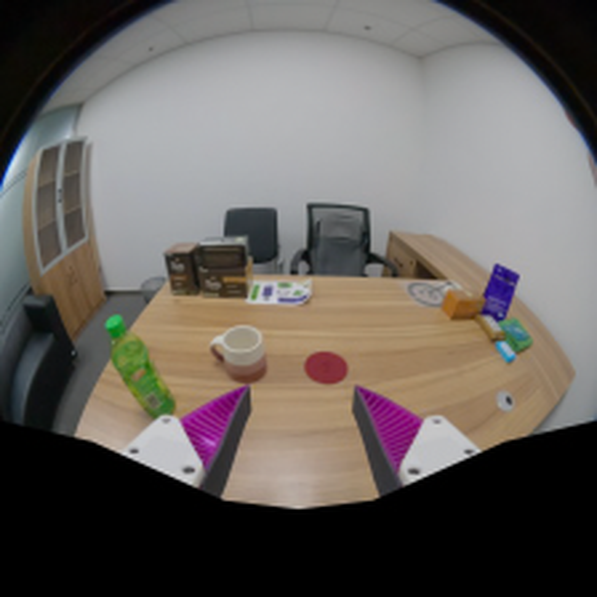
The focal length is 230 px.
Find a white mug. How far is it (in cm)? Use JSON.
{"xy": [235, 339], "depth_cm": 43.6}
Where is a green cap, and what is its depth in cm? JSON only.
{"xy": [115, 323], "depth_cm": 23.3}
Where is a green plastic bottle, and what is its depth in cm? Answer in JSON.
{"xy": [129, 355], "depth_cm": 24.8}
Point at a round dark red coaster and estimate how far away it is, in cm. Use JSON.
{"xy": [323, 369], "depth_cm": 45.3}
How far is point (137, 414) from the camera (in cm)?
31.0
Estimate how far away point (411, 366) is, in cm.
45.6
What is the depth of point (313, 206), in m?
1.413
